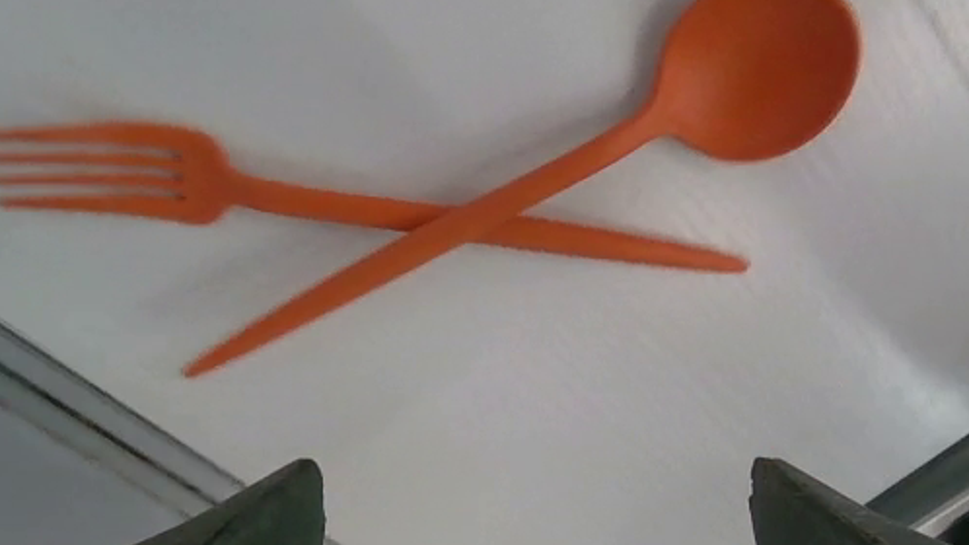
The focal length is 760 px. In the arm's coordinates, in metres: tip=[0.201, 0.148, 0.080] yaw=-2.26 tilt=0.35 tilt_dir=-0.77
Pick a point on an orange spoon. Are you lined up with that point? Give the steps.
Orange spoon: at (759, 63)
Going straight down, the gripper lands at: (530, 322)
Error right in the image ≈ 0.054 m
Error up in the image ≈ 0.068 m
Image right, in the arm's axes = (cos(yaw), sin(yaw)) = (cos(-2.26), sin(-2.26)) = (-0.636, -0.772)
Image up, in the arm's axes = (-sin(yaw), cos(yaw)) = (0.772, -0.636)
Move = error right · image right + error up · image up = 0.054 · (-0.636, -0.772) + 0.068 · (0.772, -0.636) = (0.018, -0.085) m
New position = tip + move = (0.201, 0.148) + (0.018, -0.085) = (0.219, 0.063) m
Distance to move = √(0.018² + (-0.085)²) = 0.087 m
Lined up (within 0.02 m)? 0.087 ≥ 0.02, so no
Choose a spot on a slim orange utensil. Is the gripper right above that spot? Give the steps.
Slim orange utensil: at (115, 168)
Going straight down, the gripper lands at: (530, 322)
Error right in the image ≈ -0.098 m
Error up in the image ≈ 0.047 m
Image right, in the arm's axes = (cos(yaw), sin(yaw)) = (cos(-2.26), sin(-2.26)) = (-0.636, -0.772)
Image up, in the arm's axes = (-sin(yaw), cos(yaw)) = (0.772, -0.636)
Move = error right · image right + error up · image up = -0.098 · (-0.636, -0.772) + 0.047 · (0.772, -0.636) = (0.099, 0.046) m
New position = tip + move = (0.201, 0.148) + (0.099, 0.046) = (0.300, 0.194) m
Distance to move = √(0.099² + 0.046²) = 0.109 m
Lined up (within 0.02 m)? 0.109 ≥ 0.02, so no
